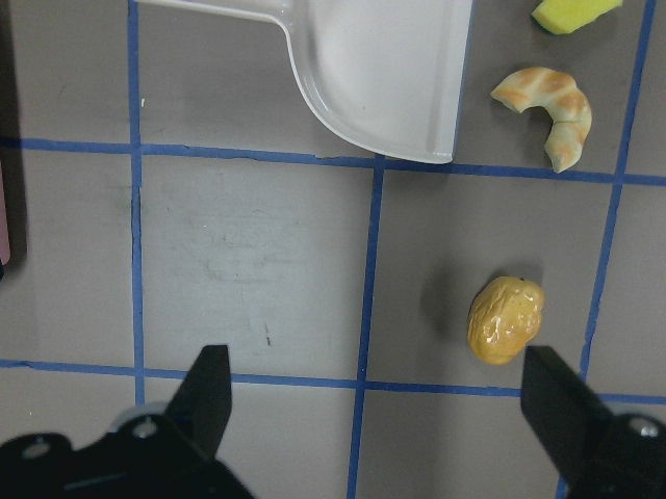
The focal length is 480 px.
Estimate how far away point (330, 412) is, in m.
0.51
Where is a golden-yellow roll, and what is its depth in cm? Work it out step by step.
Location: (507, 320)
Edges: (493, 364), (515, 278)
Span in the image = sqrt((515 - 493)^2 + (364 - 278)^2) = 89 px
Physical span: about 8.6 cm
Distance from the camera = focal length * physical span / span in the image = 480 * 8.6 / 89 = 46.4 cm
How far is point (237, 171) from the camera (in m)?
0.48
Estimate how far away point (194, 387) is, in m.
0.12
